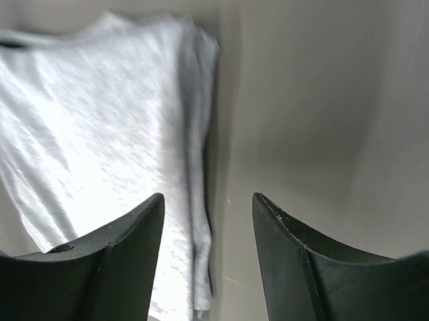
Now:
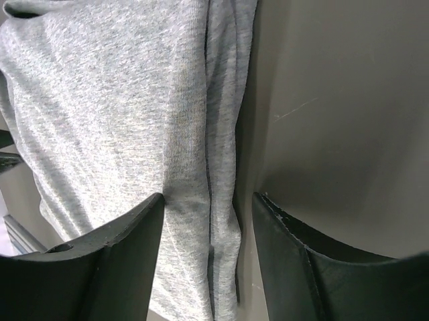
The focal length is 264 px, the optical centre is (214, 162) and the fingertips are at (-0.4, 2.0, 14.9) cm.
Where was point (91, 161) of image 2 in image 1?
[78, 178]
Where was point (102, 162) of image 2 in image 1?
[89, 178]
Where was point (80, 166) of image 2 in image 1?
[68, 183]
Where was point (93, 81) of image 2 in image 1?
[82, 113]
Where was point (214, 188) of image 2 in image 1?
[192, 198]
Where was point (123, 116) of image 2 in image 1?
[111, 141]
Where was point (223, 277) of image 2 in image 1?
[198, 272]
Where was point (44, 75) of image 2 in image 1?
[33, 104]
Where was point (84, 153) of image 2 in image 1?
[71, 171]
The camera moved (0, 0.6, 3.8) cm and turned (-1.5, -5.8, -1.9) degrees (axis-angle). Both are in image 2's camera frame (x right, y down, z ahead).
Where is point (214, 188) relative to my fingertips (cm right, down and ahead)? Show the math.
Same point in image 1: (192, 198)
Lens distortion: small
With the camera's turn undone = (192, 198) rotated by (1.5, 5.8, 1.9) degrees = (218, 191)
Shift in x = 218 − 214 = 4 px, too small to triangulate
Depth by eye ≈ 13.9 cm
Right of the camera = (x − centre x) × depth ÷ focal length = (214 − 214) × 13.9 ÷ 264 = 0.0 cm
Down from the camera = (y − centre y) × depth ÷ focal length = (188 − 162) × 13.9 ÷ 264 = 1.4 cm
From the fingertips = (right, down, depth) − fingertips = (0.0, 1.4, 13.9) − (-0.4, 2.0, 14.9) = (0.4, -0.6, -1.0) cm
Between the fingers? maybe
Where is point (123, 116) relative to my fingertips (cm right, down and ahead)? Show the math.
Same point in image 1: (111, 141)
Lens distortion: small
With the camera's turn undone = (111, 141) rotated by (1.5, 5.8, 1.9) degrees = (141, 132)
Shift in x = 141 − 123 = 18 px
Pixels from centre = 141 − 214 = -73 px
Depth = (focal length × move right − pixels from centre × move ahead) ÷ shift = (264 × 0 − (-73) × 3.8) ÷ 18 = (0 − (-277.4)) ÷ 18 = 277.4 ÷ 18 = 15.4 cm
Right of the camera = (x − centre x) × depth ÷ focal length = (123 − 214) × 15.4 ÷ 264 = -5.3 cm
Down from the camera = (y − centre y) × depth ÷ focal length = (116 − 162) × 15.4 ÷ 264 = -2.7 cm
From the fingertips = (right, down, depth) − fingertips = (-5.3, -2.7, 15.4) − (-0.4, 2.0, 14.9) = (-4.9, -4.7, 0.5) cm
Between the fingers? no
